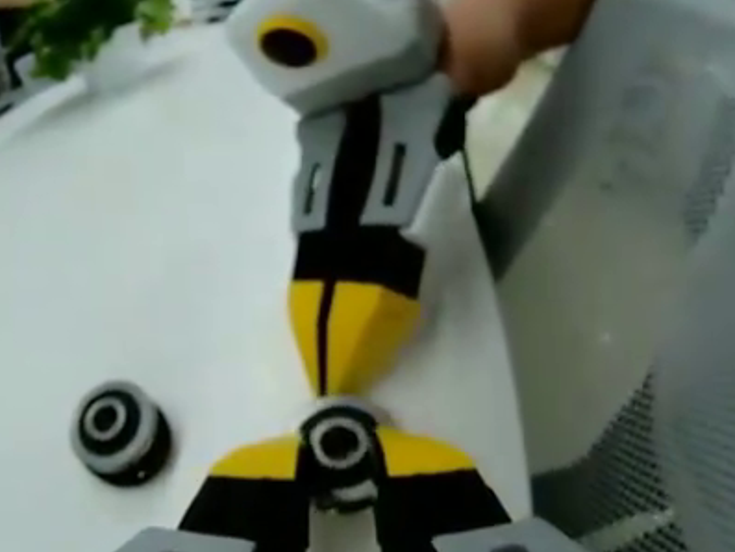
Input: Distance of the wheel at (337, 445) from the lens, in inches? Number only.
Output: 4.9
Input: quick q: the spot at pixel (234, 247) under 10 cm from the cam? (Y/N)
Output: N
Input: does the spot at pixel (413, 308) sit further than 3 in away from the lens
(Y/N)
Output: Y
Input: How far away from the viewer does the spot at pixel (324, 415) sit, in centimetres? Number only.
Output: 13.0
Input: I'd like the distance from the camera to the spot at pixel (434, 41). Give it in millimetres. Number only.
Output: 136
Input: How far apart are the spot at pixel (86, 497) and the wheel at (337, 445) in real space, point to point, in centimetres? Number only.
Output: 11.1
